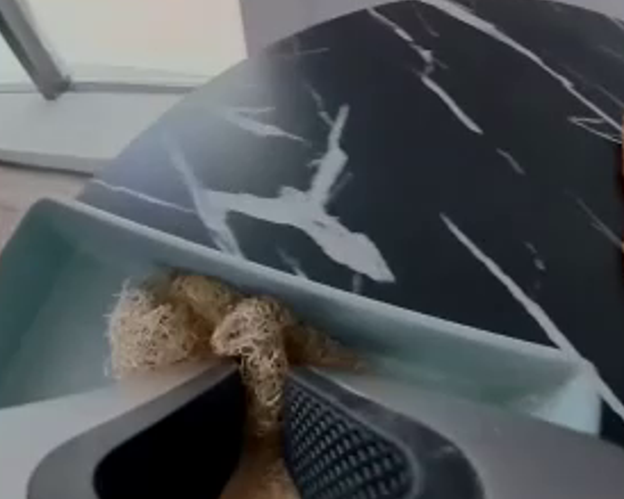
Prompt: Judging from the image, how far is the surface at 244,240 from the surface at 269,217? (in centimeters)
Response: roughly 1.5 centimeters

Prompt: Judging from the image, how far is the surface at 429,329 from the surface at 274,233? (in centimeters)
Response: roughly 7.2 centimeters

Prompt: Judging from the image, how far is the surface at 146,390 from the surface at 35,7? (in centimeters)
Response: roughly 138.9 centimeters

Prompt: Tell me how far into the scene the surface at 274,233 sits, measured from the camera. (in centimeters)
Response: roughly 14.4 centimeters

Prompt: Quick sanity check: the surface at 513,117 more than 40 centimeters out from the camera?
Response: no

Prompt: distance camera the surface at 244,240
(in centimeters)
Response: roughly 14.3 centimeters

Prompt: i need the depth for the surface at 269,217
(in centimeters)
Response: roughly 14.7 centimeters

